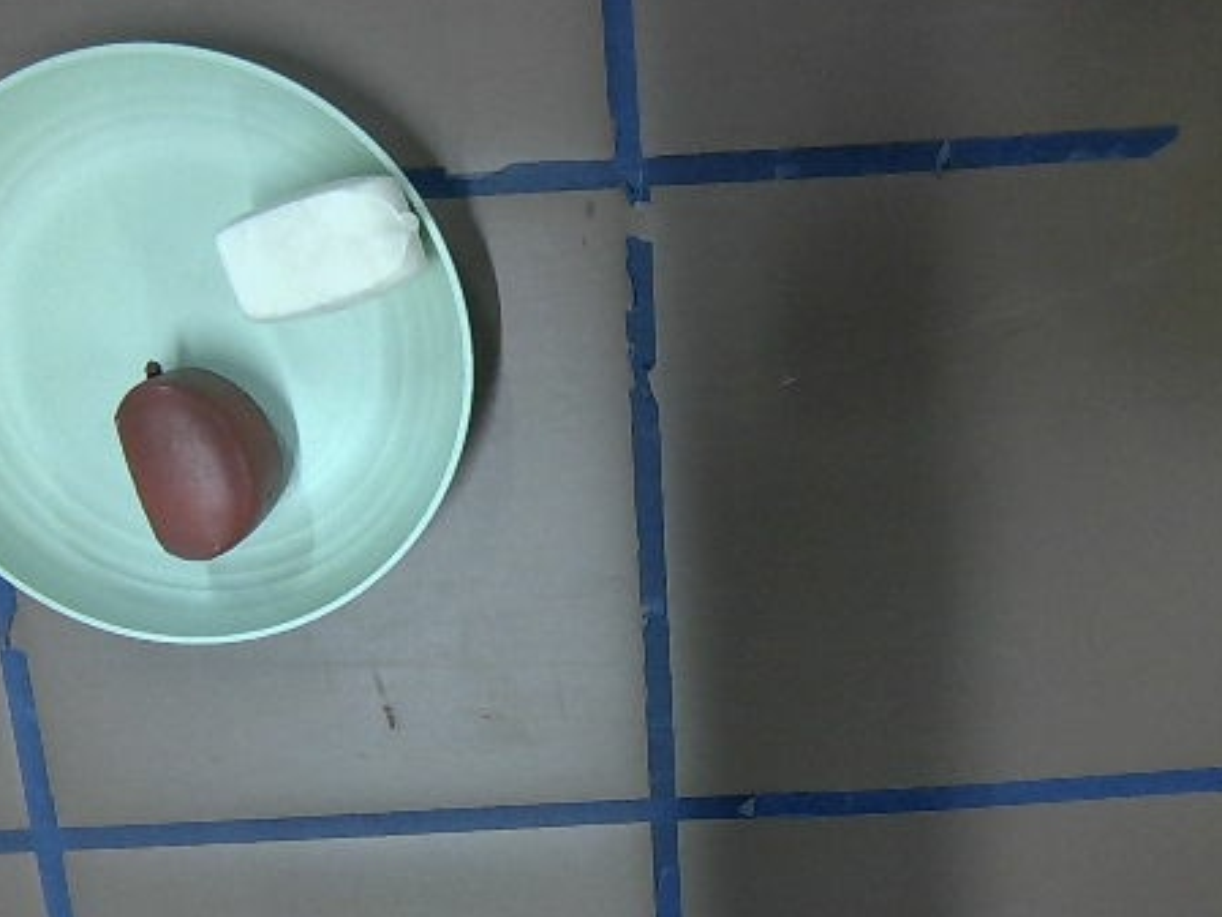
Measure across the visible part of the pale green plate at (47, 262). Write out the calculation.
Actual size ~ 19.8 cm
Opposite edges: (172, 47), (172, 640)
Apparent size = 640 - 47 = 593 px
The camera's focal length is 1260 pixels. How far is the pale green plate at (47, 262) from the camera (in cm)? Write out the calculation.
Depth = focal length * actual size / apparent size = 1260 * 19.8 / 593 = 42.1 cm
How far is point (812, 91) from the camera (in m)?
0.423
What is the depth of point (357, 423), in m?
0.446
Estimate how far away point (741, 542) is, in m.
0.464
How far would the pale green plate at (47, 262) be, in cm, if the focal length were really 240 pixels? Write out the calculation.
Depth = focal length * actual size / apparent size = 240 * 19.8 / 593 = 8.0 cm
